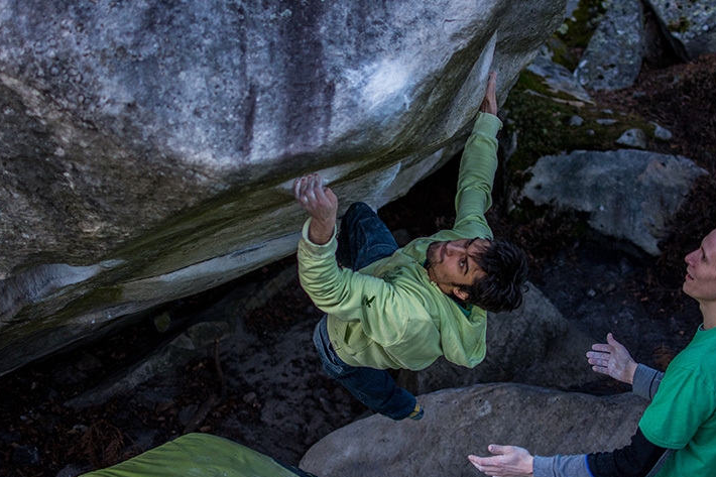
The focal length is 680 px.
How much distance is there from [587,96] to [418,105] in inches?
233

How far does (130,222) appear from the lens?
3.82 m

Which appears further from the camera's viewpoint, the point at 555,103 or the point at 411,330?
the point at 555,103

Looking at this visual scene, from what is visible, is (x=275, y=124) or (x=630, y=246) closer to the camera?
(x=275, y=124)

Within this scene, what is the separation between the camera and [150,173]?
3445 mm

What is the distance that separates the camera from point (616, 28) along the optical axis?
976cm

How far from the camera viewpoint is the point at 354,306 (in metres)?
3.72

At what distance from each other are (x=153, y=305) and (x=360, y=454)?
90.7 inches

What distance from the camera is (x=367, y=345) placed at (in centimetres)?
418

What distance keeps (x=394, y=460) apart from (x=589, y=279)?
3.36m

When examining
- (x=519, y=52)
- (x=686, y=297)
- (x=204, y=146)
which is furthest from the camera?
(x=686, y=297)

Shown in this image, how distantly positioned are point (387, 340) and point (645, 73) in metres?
7.72

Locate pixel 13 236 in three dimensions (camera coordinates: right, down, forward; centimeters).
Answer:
(-202, -1, 392)

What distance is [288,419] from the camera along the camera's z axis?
6.92 m

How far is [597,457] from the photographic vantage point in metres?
3.82

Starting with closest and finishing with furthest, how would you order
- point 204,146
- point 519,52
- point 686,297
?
point 204,146
point 519,52
point 686,297

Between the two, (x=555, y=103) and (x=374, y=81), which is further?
(x=555, y=103)

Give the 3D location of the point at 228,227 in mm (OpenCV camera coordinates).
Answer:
(-887, -76, 4617)

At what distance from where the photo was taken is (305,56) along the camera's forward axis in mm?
3434

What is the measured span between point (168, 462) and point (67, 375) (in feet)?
10.4

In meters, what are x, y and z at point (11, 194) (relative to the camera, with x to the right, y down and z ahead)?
(-1.92, -0.25, 3.70)

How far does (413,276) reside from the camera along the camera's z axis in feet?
13.6

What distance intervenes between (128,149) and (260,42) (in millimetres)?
849
